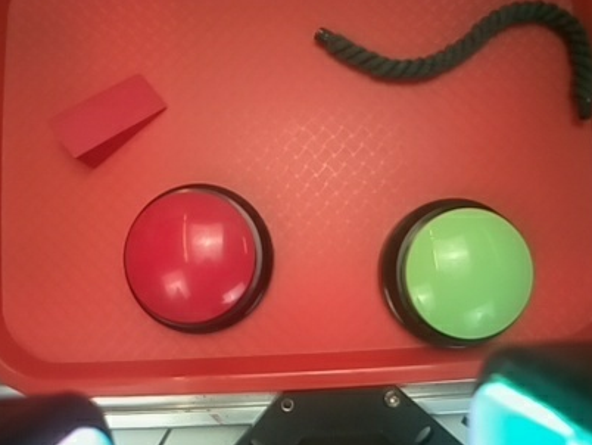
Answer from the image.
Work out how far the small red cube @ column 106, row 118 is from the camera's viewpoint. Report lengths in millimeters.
294 millimeters.
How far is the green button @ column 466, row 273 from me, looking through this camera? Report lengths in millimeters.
262 millimeters.
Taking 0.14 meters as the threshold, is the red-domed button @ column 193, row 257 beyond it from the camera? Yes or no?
Yes.
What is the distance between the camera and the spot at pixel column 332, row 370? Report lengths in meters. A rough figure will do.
0.28 meters.
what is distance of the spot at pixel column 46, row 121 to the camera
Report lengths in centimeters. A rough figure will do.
31 centimeters.
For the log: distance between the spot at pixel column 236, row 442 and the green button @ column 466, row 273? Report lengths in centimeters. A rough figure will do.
16 centimeters.
